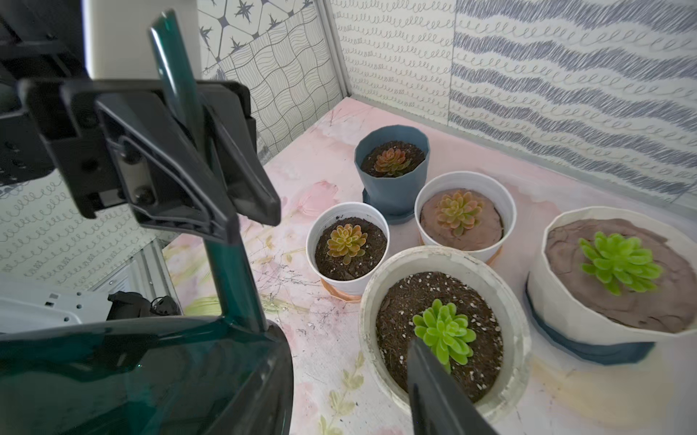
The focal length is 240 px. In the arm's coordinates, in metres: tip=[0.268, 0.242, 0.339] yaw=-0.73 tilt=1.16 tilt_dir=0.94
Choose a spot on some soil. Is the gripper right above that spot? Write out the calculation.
Soil: pixel (399, 301)
Going straight down, the gripper lands at: (388, 395)
Error right in the image ≈ 0.022 m
Error up in the image ≈ 0.092 m
Image right, in the arm's axes = (cos(yaw), sin(yaw)) = (cos(-0.73), sin(-0.73)) = (0.745, -0.667)
Image up, in the arm's axes = (-sin(yaw), cos(yaw)) = (0.667, 0.745)
Move = error right × image right + error up × image up = 0.022 × (0.745, -0.667) + 0.092 × (0.667, 0.745) = (0.078, 0.054) m
Target = tip + move = (0.268, 0.242) + (0.078, 0.054) = (0.346, 0.296) m
Distance to move = √(0.078² + 0.054²) = 0.095 m
Lined up (within 0.02 m)? 0.095 ≥ 0.02, so no
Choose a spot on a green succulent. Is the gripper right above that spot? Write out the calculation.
Green succulent: pixel (445, 331)
Going straight down, the gripper lands at: (388, 395)
Error right in the image ≈ 0.065 m
Error up in the image ≈ 0.052 m
Image right, in the arm's axes = (cos(yaw), sin(yaw)) = (cos(-0.73), sin(-0.73)) = (0.745, -0.667)
Image up, in the arm's axes = (-sin(yaw), cos(yaw)) = (0.667, 0.745)
Move = error right × image right + error up × image up = 0.065 × (0.745, -0.667) + 0.052 × (0.667, 0.745) = (0.083, -0.005) m
Target = tip + move = (0.268, 0.242) + (0.083, -0.005) = (0.351, 0.237) m
Distance to move = √(0.083² + (-0.005)²) = 0.083 m
Lined up (within 0.02 m)? 0.083 ≥ 0.02, so no
